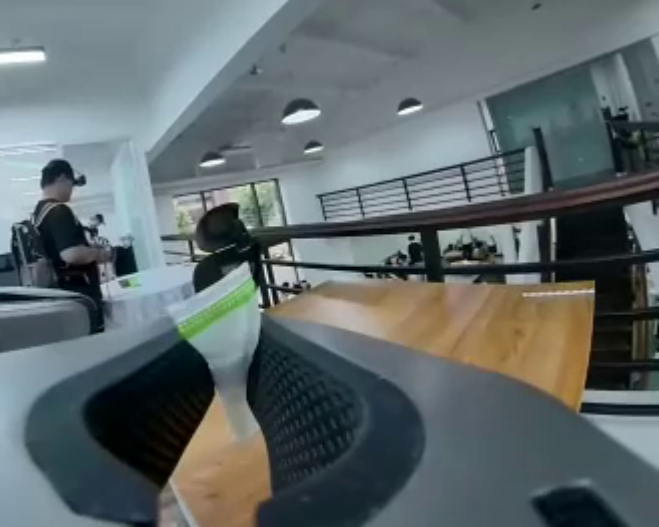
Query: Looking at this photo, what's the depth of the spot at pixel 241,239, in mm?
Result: Roughly 1315 millimeters.
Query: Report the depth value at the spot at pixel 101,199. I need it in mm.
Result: 3316 millimeters from the camera.
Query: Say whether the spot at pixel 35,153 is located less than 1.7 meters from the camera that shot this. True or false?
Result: false
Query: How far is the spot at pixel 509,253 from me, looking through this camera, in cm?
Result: It's about 730.6 centimeters away.
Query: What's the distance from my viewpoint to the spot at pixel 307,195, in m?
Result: Depth: 8.349 meters.
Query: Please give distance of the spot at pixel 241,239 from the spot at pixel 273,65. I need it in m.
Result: approx 4.789 meters
